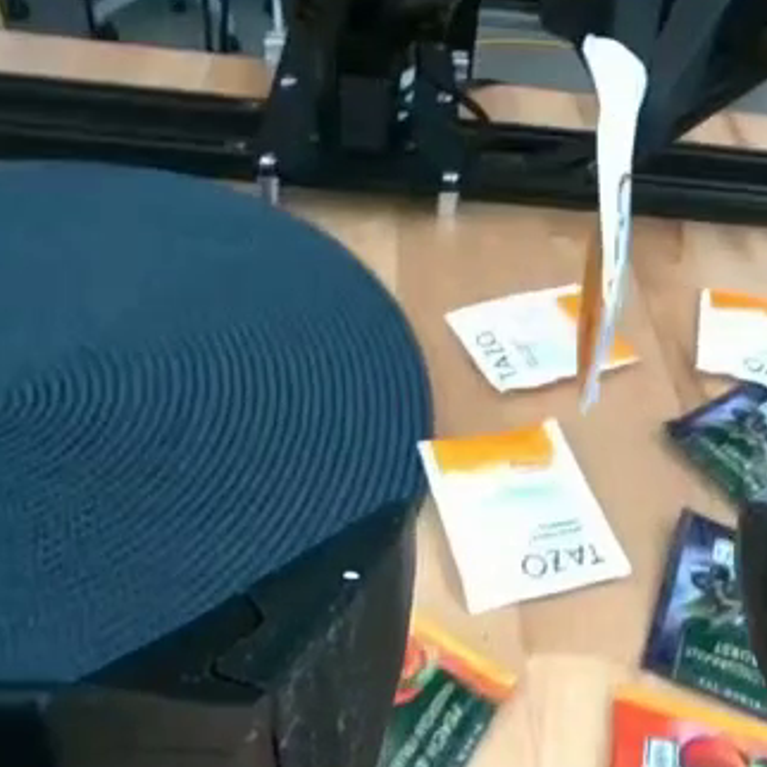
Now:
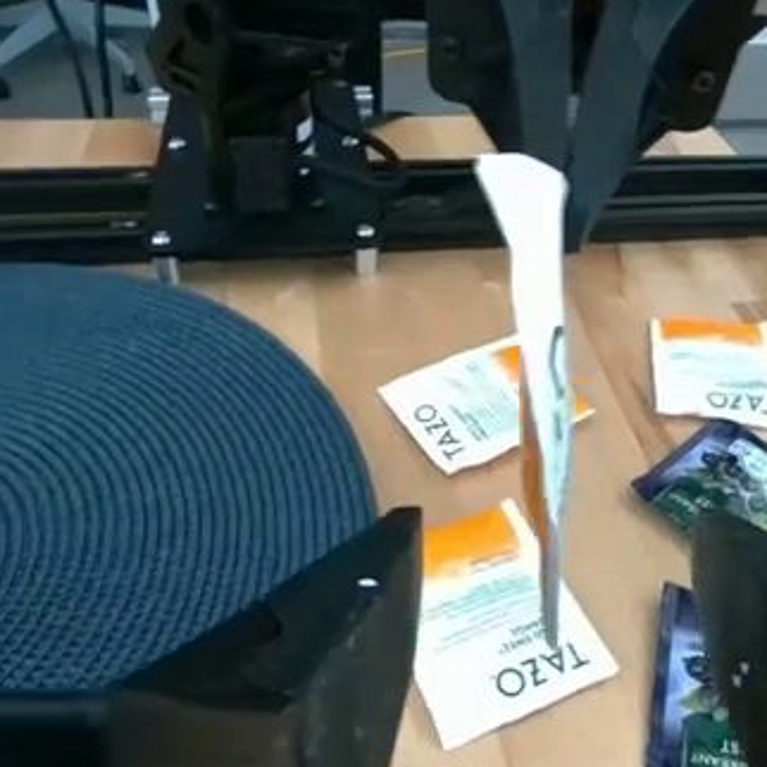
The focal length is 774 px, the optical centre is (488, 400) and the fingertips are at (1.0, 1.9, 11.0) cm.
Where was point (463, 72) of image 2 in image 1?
[569, 6]
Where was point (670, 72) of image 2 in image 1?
[742, 24]
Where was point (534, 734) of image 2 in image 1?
[549, 611]
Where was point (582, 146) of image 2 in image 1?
[659, 67]
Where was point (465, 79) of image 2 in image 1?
[570, 13]
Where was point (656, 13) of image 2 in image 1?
out of view
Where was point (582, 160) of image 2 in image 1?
[658, 77]
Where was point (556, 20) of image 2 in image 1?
out of view
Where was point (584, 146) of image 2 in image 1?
[661, 68]
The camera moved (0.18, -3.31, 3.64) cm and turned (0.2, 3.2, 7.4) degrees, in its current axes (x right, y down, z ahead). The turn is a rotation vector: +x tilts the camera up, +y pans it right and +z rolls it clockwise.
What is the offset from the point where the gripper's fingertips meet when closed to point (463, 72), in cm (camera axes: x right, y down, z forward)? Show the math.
In image 1: (569, 6)
Lens distortion: small
Without the rotation = (569, 6) rotated by (-0.2, -3.2, -7.4) degrees = (475, 6)
Disparity in y = 6 - 72 = -66 px
Pixels from centre = 6 - 400 = -394 px
Depth = (focal length * move down - pixels from centre * move ahead) / disparity = (774 * (-3.31) - (-394) * 3.64) / (-66) = (-2561.94 - (-1434.16)) / (-66) = -1127.78 / (-66) = 17.1 cm
Right of the camera = (x - centre x) * depth / focal length = (463 - 488) * 17.1 / 774 = -0.6 cm
Down from the camera = (y - centre y) * depth / focal length = (72 - 400) * 17.1 / 774 = -7.2 cm
From the fingertips = (right, down, depth) - fingertips = (-0.6, -7.2, 17.1) - (1.0, 1.9, 11.0) = (-1.6, -9.1, 6.1) cm
Is that point where the fingertips would close? no
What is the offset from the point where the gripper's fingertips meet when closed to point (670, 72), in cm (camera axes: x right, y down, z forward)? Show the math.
In image 1: (742, 24)
Lens distortion: small
Without the rotation = (742, 24) rotated by (-0.2, -3.2, -7.4) degrees = (646, 7)
Disparity in y = 7 - 72 = -65 px
Pixels from centre = 7 - 400 = -393 px
Depth = (focal length * move down - pixels from centre * move ahead) / disparity = (774 * (-3.31) - (-393) * 3.64) / (-65) = (-2561.94 - (-1430.52)) / (-65) = -1131.42 / (-65) = 17.4 cm
Right of the camera = (x - centre x) * depth / focal length = (670 - 488) * 17.4 / 774 = 4.1 cm
Down from the camera = (y - centre y) * depth / focal length = (72 - 400) * 17.4 / 774 = -7.4 cm
From the fingertips = (right, down, depth) - fingertips = (4.1, -7.4, 17.4) - (1.0, 1.9, 11.0) = (3.1, -9.3, 6.4) cm
Is that point where the fingertips would close? no
